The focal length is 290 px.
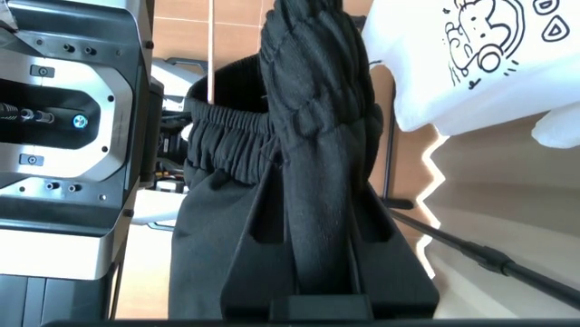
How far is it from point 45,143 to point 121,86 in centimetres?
11.4

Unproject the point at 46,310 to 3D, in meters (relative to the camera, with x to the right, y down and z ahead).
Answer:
(-0.292, 0.176, 0.352)

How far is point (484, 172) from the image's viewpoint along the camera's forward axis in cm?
89.6

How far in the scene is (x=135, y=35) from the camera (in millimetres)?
370

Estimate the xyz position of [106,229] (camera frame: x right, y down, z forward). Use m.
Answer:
(-0.219, 0.078, 0.354)

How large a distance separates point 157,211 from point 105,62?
75.2 cm

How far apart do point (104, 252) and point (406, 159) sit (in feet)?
3.498

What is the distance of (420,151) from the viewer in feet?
3.774

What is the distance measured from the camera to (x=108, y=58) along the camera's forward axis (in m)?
0.368

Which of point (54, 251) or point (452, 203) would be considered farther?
point (452, 203)

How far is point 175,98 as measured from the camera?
104.6 centimetres

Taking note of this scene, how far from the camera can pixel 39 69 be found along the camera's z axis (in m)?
0.345

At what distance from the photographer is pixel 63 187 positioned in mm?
366

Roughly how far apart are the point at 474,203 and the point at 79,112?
105.0 centimetres

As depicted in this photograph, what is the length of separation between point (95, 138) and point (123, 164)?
0.045 metres

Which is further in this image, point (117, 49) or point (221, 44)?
point (221, 44)

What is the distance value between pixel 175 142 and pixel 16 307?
67.7cm

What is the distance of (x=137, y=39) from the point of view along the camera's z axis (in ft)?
1.219

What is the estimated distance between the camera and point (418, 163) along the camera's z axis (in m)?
1.150

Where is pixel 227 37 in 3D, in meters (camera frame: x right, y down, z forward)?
(-0.256, -0.545, 1.247)
